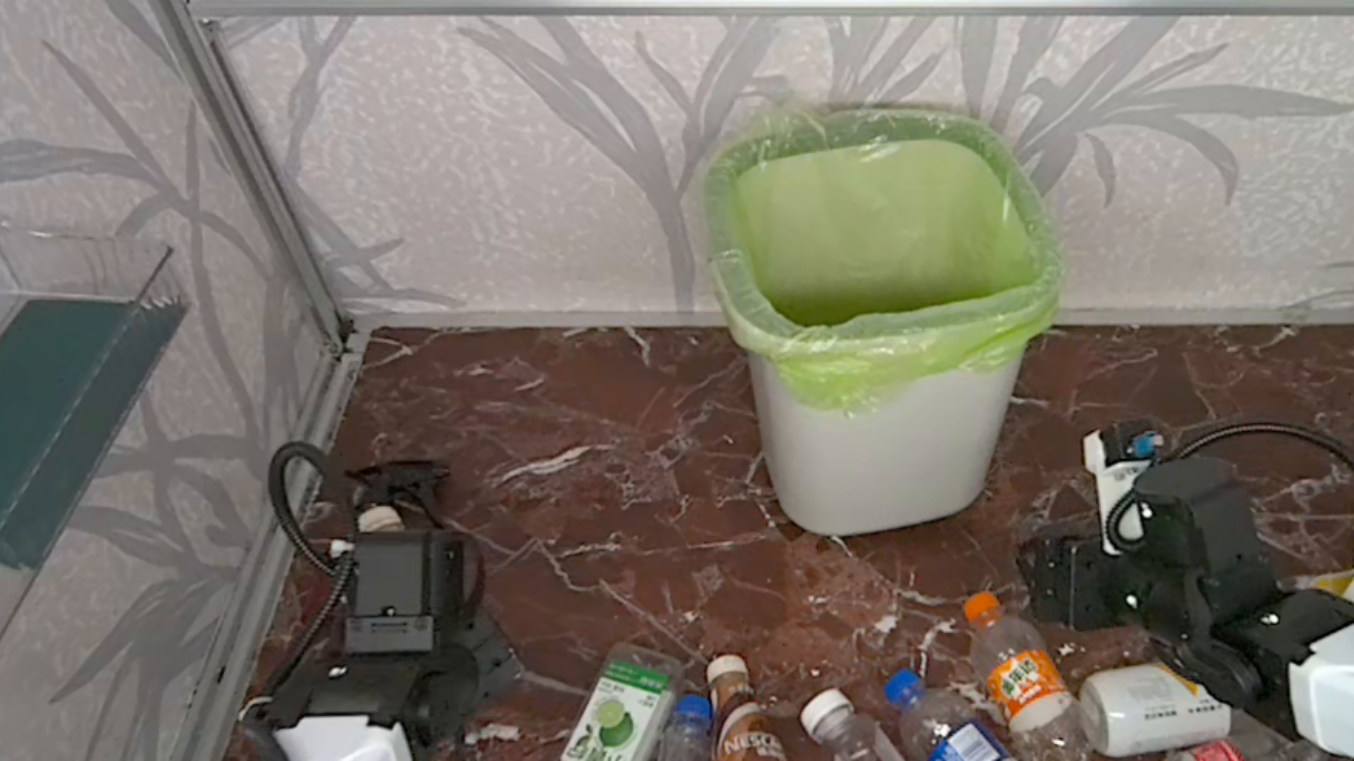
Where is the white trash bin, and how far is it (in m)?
(896, 462), 1.035 m
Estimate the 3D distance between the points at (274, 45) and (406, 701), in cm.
70.6
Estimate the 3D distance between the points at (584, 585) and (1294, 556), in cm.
65.6
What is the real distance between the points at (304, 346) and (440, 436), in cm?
22.8
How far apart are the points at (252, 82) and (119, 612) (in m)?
0.49
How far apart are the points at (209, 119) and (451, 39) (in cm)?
23.7
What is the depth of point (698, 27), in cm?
102.2
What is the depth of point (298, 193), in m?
1.14
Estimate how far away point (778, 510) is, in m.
1.06
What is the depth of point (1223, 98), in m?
1.08
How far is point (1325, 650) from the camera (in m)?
0.61
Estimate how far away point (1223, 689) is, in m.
0.66
